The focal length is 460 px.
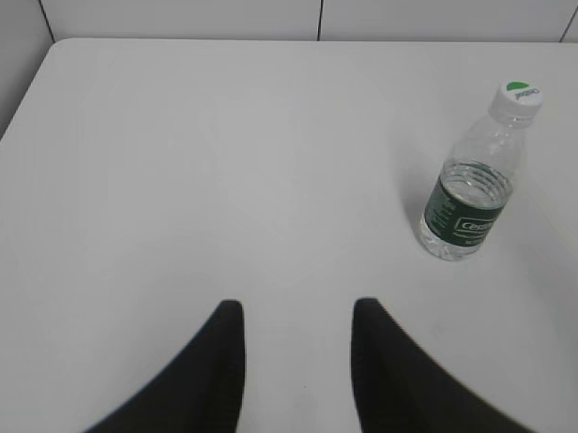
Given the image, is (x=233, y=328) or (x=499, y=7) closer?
(x=233, y=328)

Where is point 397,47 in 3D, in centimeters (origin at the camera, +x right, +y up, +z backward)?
(17.0, 26.6, -71.9)

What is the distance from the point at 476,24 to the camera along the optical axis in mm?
730

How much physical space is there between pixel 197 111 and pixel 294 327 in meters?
0.328

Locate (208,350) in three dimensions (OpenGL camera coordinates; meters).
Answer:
(-0.016, -0.026, -0.093)

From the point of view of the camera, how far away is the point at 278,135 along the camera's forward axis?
56.7 centimetres

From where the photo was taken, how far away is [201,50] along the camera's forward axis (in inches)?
27.35

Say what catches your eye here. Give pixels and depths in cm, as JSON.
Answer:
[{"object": "cap", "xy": [517, 97], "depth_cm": 33.7}]

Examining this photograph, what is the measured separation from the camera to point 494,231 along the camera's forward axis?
0.476 meters

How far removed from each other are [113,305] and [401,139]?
1.236 feet

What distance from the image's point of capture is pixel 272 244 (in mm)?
456

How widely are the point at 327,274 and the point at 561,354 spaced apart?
0.203 meters

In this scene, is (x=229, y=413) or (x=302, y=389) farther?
(x=302, y=389)

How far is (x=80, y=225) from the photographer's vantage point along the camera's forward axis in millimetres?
463

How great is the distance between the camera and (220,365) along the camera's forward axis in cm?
8.9

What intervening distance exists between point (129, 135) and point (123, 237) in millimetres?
160

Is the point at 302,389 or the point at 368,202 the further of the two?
the point at 368,202

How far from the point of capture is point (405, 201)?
500 millimetres
